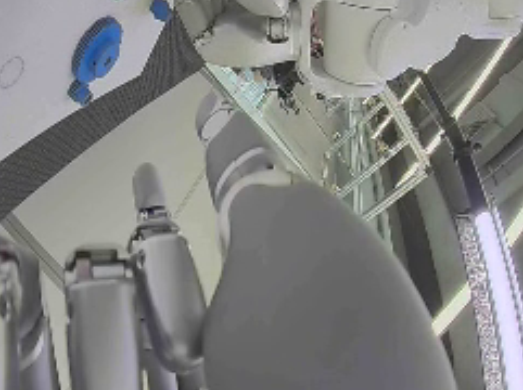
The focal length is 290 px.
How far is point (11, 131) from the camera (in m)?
0.228
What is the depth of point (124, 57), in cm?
34.6
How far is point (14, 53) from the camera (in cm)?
16.9
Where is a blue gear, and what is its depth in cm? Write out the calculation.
Pixel: (96, 53)
Edges: (78, 80), (116, 23)
Span in pixels = √((116 − 78)² + (80 − 23)²) = 69 px
Real span ≈ 6.0 cm
Distance = focal length × real span / span in pixels = 290 × 6.0 / 69 = 25.2 cm
